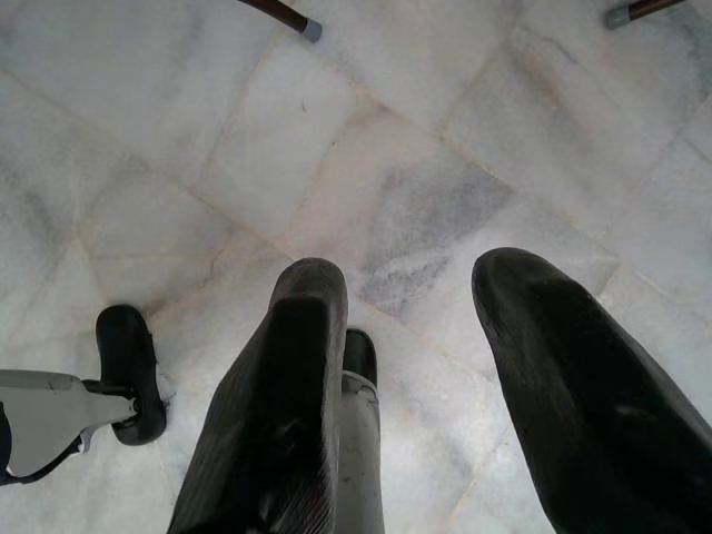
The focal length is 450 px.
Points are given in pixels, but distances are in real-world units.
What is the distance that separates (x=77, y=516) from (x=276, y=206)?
52.3cm

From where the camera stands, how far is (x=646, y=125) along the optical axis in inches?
24.82

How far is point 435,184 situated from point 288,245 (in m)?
0.222

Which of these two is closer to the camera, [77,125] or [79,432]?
[79,432]

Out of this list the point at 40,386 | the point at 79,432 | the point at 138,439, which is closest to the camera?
the point at 40,386

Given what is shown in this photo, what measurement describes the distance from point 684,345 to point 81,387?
0.762m

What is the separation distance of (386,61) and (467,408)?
0.497m

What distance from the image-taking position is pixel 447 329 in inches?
24.59

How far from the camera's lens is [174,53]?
63.3 centimetres

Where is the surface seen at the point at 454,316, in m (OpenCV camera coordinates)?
(0.137, 0.076, 0.625)

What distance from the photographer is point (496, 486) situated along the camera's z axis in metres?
0.621

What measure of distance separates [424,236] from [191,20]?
0.447m

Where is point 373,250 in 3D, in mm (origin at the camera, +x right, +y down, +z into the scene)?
(25, -15, 628)

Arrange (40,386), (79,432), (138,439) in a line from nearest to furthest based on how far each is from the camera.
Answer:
1. (40,386)
2. (79,432)
3. (138,439)

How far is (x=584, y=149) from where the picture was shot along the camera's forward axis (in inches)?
24.75

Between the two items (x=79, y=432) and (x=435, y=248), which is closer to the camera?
(x=79, y=432)

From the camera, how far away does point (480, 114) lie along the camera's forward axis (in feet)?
2.061

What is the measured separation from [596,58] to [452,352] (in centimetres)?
46.0

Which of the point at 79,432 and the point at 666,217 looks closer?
the point at 79,432

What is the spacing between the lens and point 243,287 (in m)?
0.630

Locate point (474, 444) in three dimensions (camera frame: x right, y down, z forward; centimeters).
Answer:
(16.5, 25.4, 62.2)

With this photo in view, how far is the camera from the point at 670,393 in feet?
0.202

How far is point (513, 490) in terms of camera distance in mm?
620
